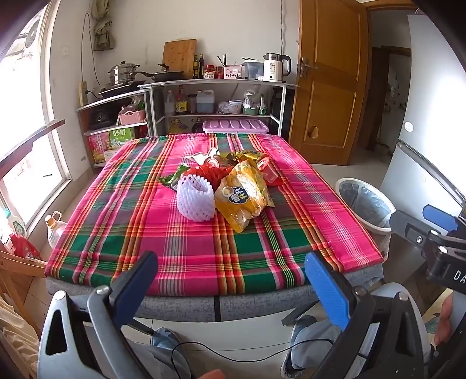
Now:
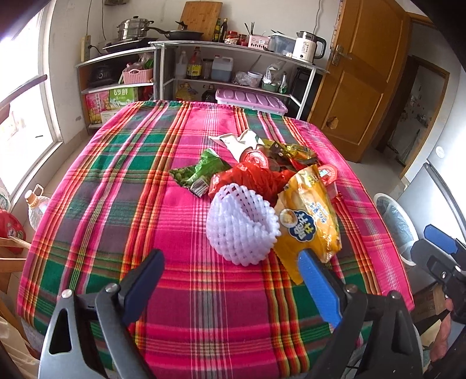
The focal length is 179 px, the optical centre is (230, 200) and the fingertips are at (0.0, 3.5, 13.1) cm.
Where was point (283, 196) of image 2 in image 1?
[225, 180]
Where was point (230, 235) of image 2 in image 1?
[185, 199]
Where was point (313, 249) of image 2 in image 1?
[247, 209]
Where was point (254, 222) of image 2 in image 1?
[199, 191]
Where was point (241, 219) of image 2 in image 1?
[191, 190]
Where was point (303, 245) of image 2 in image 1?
[238, 206]
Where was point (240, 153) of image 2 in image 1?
[203, 162]
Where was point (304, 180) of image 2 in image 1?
[240, 169]
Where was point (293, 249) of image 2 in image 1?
[232, 210]
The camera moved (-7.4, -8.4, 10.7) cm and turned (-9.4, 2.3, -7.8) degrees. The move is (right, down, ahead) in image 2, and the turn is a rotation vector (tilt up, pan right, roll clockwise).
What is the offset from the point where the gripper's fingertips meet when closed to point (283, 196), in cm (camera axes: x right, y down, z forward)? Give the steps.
Match in image 1: (225, 180)
Lens distortion: small
Corrected for the turn = (225, 180) rotated by (9.4, -2.3, 7.8) degrees = (222, 148)
Shift in x = 222 - 283 = -61 px
Pixels from centre = 222 - 230 = -8 px
Depth = (focal length · move right - pixels from centre · move ahead) / shift = (179 · (-7.4) - (-8) · 10.7) / (-61) = (-1324.6 - (-85.6)) / (-61) = -1239 / (-61) = 20.3 cm
Right of the camera ≈ 6.2 cm
Down from the camera ≈ -0.5 cm
From the fingertips = (right, down, depth) - fingertips = (6.2, -0.5, 20.3) - (0.0, 3.5, 13.1) = (6.2, -4.0, 7.2) cm
Between the fingers? no
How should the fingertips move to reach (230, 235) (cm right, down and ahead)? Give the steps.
Match in image 1: (185, 199)
Lens distortion: small
Corrected for the turn = (185, 199) rotated by (9.4, -2.3, 7.8) degrees = (179, 162)
Shift in y = 162 - 235 = -73 px
Pixels from centre = 162 - 200 = -38 px
Depth = (focal length · move down - pixels from centre · move ahead) / shift = (179 · (-8.4) - (-38) · 10.7) / (-73) = (-1503.6 - (-406.6)) / (-73) = -1097 / (-73) = 15.0 cm
Right of the camera = (x - centre x) · depth / focal length = (230 - 230) · 15.0 / 179 = 0.0 cm
Down from the camera = (y - centre y) · depth / focal length = (235 - 200) · 15.0 / 179 = 2.9 cm
From the fingertips = (right, down, depth) - fingertips = (0.0, 2.9, 15.0) - (0.0, 3.5, 13.1) = (0.0, -0.6, 1.9) cm
Between the fingers? no
